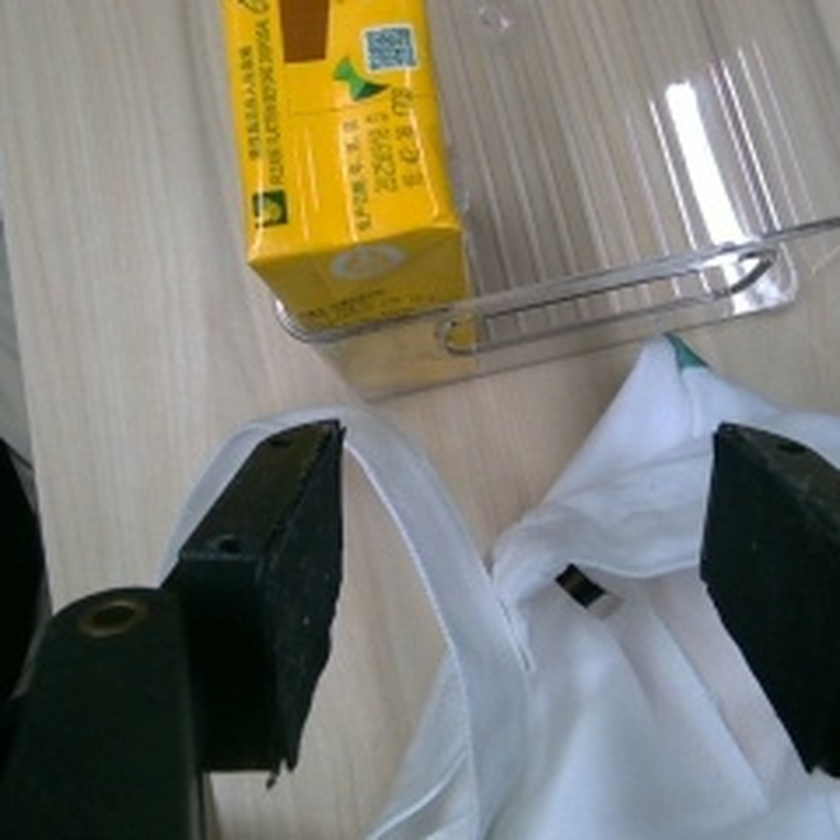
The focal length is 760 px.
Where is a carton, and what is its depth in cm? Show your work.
Pixel: (348, 148)
Edges: (243, 169), (441, 146)
Apparent size = sqrt((441 - 243)**2 + (169 - 146)**2) = 199 px
Actual size ~ 3.7 cm
Depth = focal length * actual size / apparent size = 760 * 3.7 / 199 = 14.1 cm
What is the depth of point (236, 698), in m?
0.072
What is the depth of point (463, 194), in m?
0.260
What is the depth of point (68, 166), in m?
0.270
